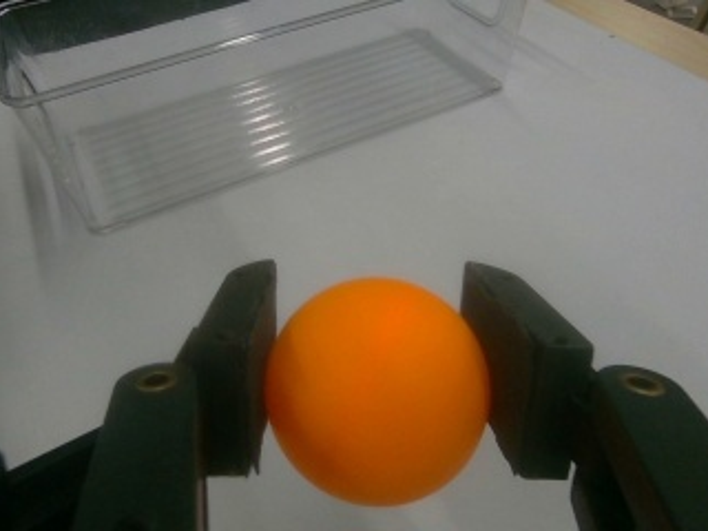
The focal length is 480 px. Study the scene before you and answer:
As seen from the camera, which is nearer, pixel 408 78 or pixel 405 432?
pixel 405 432

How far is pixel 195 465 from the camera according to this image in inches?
2.02

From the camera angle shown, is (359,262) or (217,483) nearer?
(217,483)

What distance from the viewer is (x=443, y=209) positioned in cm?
23.6

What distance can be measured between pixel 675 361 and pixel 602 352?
0.026 m

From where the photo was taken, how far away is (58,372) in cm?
18.0

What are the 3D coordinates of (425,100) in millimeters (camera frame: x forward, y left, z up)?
(283, -41, 96)

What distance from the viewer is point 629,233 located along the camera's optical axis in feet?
0.743

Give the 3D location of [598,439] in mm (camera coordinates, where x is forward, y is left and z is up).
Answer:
(66, -32, -23)

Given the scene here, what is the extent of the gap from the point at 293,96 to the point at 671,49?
0.290 meters

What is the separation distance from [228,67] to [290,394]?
0.572 ft

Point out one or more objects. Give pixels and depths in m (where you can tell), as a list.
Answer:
- clear plastic tray (242, 100)
- white bench (629, 200): 0.240 m
- orange ball (377, 390): 0.062 m

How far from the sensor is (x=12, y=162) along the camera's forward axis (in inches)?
10.19

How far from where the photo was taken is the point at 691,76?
0.311 metres

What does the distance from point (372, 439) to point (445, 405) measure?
0.035 ft

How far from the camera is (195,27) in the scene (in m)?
0.269

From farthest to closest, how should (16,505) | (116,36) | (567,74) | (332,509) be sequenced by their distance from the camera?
(567,74)
(116,36)
(332,509)
(16,505)

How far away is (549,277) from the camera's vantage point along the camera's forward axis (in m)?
0.211
